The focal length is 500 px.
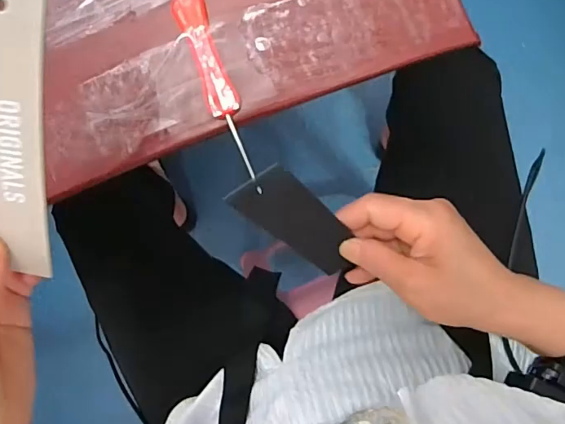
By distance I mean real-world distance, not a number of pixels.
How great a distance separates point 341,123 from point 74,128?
72.6 cm

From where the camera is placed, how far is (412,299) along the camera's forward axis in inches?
10.86

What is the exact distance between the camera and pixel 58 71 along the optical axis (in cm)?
23.8

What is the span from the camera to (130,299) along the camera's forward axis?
477mm

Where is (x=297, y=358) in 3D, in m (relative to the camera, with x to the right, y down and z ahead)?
(0.011, 0.112, 0.372)

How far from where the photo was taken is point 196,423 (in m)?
0.402

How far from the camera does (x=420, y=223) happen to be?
0.272 meters

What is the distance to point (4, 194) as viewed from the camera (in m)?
0.172

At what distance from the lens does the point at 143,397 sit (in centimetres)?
44.9

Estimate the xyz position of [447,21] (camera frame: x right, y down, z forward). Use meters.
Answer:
(0.082, -0.095, 0.227)

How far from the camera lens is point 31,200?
17.4 centimetres

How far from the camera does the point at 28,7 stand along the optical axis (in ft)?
0.430

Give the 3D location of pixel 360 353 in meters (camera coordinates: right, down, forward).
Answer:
(0.056, 0.104, 0.354)
